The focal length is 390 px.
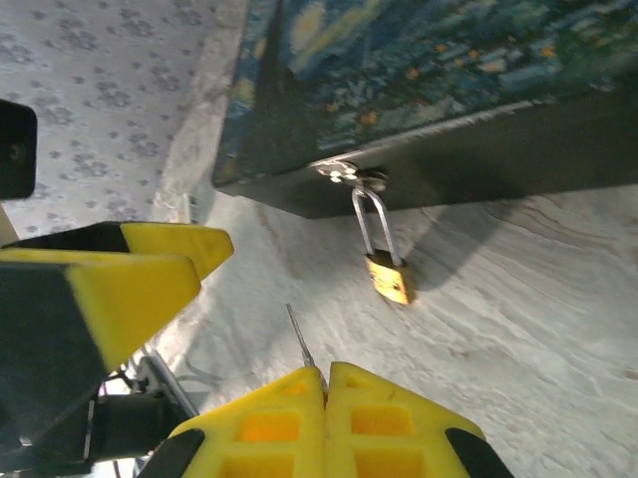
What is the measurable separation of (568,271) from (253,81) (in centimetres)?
21.3

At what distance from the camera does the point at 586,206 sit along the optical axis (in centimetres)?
17.3

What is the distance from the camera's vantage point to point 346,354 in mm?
257

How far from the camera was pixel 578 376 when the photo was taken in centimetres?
16.1

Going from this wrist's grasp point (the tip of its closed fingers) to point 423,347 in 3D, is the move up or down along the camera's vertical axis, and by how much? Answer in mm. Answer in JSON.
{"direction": "down", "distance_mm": 25}

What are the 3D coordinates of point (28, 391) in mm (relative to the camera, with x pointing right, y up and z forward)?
(-86, -45, 113)

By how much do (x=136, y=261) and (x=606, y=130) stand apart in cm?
15.6

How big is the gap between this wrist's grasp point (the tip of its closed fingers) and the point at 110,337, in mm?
67

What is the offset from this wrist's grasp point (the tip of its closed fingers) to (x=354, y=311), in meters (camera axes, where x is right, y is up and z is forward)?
(0.022, -0.013, 0.167)

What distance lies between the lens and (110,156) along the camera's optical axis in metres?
0.613

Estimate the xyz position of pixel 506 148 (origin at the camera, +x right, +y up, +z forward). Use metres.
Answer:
(0.069, 0.034, 0.144)

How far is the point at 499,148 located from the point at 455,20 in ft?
0.164

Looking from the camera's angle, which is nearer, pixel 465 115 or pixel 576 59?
pixel 576 59

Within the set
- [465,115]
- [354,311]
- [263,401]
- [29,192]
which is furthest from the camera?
[354,311]

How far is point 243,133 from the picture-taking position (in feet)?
0.820

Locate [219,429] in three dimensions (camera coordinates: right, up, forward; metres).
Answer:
(-0.017, -0.032, 0.064)

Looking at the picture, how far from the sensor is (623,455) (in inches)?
5.73

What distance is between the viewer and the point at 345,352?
259 millimetres

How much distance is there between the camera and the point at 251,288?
359mm

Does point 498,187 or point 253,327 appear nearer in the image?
point 498,187

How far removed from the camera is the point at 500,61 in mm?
124

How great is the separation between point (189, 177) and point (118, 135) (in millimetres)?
180

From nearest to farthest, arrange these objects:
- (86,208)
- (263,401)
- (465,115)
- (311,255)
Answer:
(263,401) → (465,115) → (311,255) → (86,208)

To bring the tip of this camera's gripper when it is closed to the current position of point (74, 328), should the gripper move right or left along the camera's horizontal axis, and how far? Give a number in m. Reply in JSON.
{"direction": "left", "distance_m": 0.073}

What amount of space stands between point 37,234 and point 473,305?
0.628m

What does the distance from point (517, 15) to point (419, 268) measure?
5.50 inches
